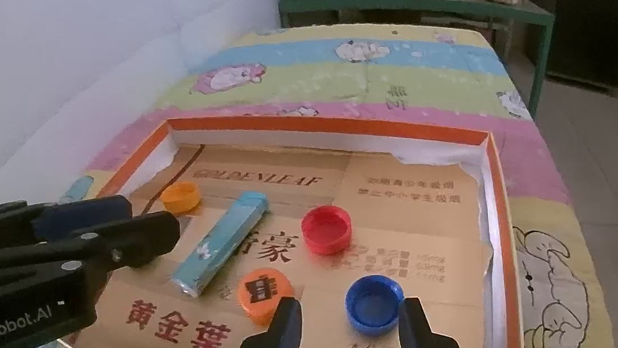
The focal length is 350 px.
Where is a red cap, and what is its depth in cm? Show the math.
Pixel: (327, 229)
Endpoints: (326, 205), (326, 257)
Size in pixels = 257 − 205 = 52 px
Real size ≈ 3.3 cm
Depth = focal length × real size ÷ size in pixels = 350 × 3.3 ÷ 52 = 22.2 cm
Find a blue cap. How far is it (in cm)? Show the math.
Pixel: (374, 301)
Endpoints: (364, 336), (381, 275)
Size in pixels = √((381 − 364)² + (336 − 275)²) = 63 px
Real size ≈ 3.3 cm
Depth = focal length × real size ÷ size in pixels = 350 × 3.3 ÷ 63 = 18.3 cm
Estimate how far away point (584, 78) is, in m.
1.601
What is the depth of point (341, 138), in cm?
27.8
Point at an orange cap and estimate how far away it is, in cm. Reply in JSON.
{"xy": [263, 292], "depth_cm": 17.7}
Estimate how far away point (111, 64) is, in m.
0.336
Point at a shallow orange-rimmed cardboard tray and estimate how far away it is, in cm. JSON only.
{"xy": [501, 227], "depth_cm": 19.2}
